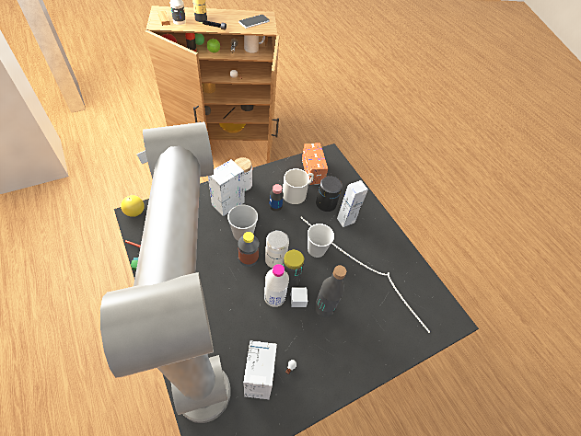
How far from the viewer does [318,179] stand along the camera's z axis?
4.418 feet

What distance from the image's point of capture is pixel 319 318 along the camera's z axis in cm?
106.8

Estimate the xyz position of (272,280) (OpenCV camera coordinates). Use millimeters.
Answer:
(-48, 163, 972)

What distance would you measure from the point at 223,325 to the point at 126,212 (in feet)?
1.572

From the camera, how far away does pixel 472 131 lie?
2626 mm

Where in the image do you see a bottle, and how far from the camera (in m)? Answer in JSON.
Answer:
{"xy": [276, 286], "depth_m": 0.975}

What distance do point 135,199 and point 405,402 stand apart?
52.20 inches

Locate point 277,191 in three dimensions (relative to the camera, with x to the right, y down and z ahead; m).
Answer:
(-0.042, -0.085, 1.206)

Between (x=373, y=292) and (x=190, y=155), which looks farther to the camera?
(x=373, y=292)

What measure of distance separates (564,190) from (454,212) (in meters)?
0.818

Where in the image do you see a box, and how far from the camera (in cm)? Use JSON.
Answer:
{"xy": [352, 203], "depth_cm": 115.9}

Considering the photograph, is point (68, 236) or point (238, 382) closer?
point (238, 382)

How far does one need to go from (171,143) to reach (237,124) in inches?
73.29

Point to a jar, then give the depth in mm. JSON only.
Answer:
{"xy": [294, 267], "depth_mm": 1005}

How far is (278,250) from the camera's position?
3.468 feet

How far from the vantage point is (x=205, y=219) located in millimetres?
1233

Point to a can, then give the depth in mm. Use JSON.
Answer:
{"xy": [276, 247], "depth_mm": 1052}

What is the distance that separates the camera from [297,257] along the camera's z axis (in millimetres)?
1023

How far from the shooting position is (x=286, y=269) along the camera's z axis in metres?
1.025

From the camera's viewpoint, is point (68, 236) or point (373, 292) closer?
point (373, 292)

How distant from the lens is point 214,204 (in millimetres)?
1243
